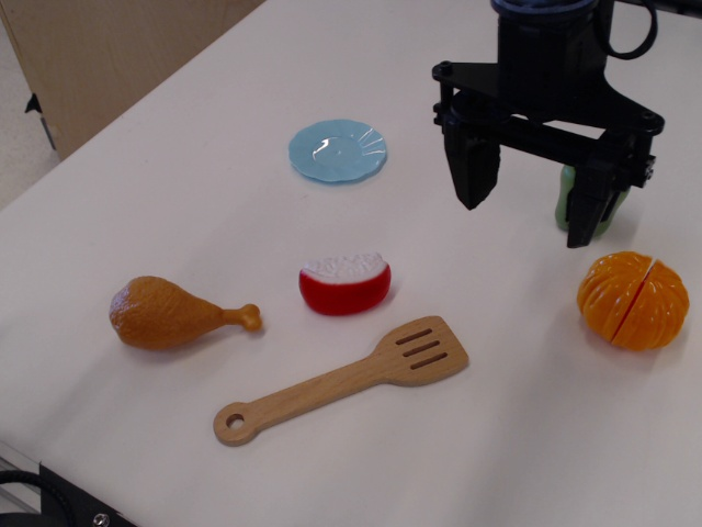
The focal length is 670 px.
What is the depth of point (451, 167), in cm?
31.8
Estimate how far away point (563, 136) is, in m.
0.284
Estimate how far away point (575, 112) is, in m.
0.264
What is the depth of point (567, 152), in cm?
28.0
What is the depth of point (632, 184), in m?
0.270
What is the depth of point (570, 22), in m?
0.239
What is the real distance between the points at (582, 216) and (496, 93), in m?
0.064
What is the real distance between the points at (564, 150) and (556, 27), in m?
0.057
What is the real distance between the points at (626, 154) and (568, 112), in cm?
3.0
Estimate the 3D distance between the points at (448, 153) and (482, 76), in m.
0.038
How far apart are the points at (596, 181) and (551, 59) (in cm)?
5.3
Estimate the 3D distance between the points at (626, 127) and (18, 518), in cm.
27.9
